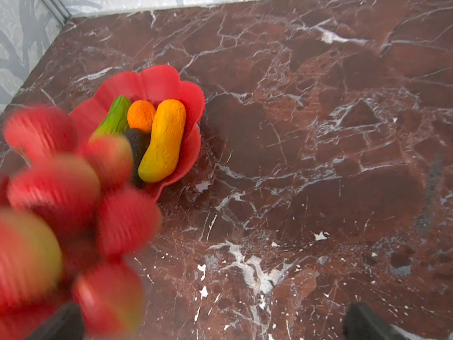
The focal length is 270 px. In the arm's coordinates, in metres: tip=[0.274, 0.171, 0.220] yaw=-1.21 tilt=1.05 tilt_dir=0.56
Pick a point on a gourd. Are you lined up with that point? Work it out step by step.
Gourd: pixel (161, 155)
Where the gripper would land, going straight down: (276, 327)
Offset right in the image ≈ -0.125 m
Offset up in the image ≈ 0.188 m
Image right, in the arm's axes = (cos(yaw), sin(yaw)) = (cos(-1.21), sin(-1.21)) = (0.353, -0.936)
Image up, in the arm's axes = (-sin(yaw), cos(yaw)) = (0.936, 0.353)
Move = offset right * image right + offset up * image up = -0.125 * (0.353, -0.936) + 0.188 * (0.936, 0.353) = (0.132, 0.183) m
Target = tip + move = (0.274, 0.171) + (0.132, 0.183) = (0.406, 0.354) m
Distance to move = sqrt(0.132^2 + 0.183^2) = 0.226 m
Lined up (within 0.02 m)? 0.226 >= 0.02, so no
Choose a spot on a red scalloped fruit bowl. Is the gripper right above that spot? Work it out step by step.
Red scalloped fruit bowl: pixel (156, 85)
Where the gripper would land, going straight down: (276, 327)
Offset right in the image ≈ -0.149 m
Offset up in the image ≈ 0.322 m
Image right, in the arm's axes = (cos(yaw), sin(yaw)) = (cos(-1.21), sin(-1.21)) = (0.353, -0.936)
Image up, in the arm's axes = (-sin(yaw), cos(yaw)) = (0.936, 0.353)
Move = offset right * image right + offset up * image up = -0.149 * (0.353, -0.936) + 0.322 * (0.936, 0.353) = (0.249, 0.253) m
Target = tip + move = (0.274, 0.171) + (0.249, 0.253) = (0.523, 0.424) m
Distance to move = sqrt(0.249^2 + 0.253^2) = 0.355 m
Lined up (within 0.02 m)? 0.355 >= 0.02, so no
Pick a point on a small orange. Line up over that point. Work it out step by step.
Small orange: pixel (140, 114)
Where the gripper would land, going straight down: (276, 327)
Offset right in the image ≈ -0.165 m
Offset up in the image ≈ 0.262 m
Image right, in the arm's axes = (cos(yaw), sin(yaw)) = (cos(-1.21), sin(-1.21)) = (0.353, -0.936)
Image up, in the arm's axes = (-sin(yaw), cos(yaw)) = (0.936, 0.353)
Move = offset right * image right + offset up * image up = -0.165 * (0.353, -0.936) + 0.262 * (0.936, 0.353) = (0.187, 0.247) m
Target = tip + move = (0.274, 0.171) + (0.187, 0.247) = (0.461, 0.418) m
Distance to move = sqrt(0.187^2 + 0.247^2) = 0.310 m
Lined up already (within 0.02 m)? 0.310 >= 0.02, so no
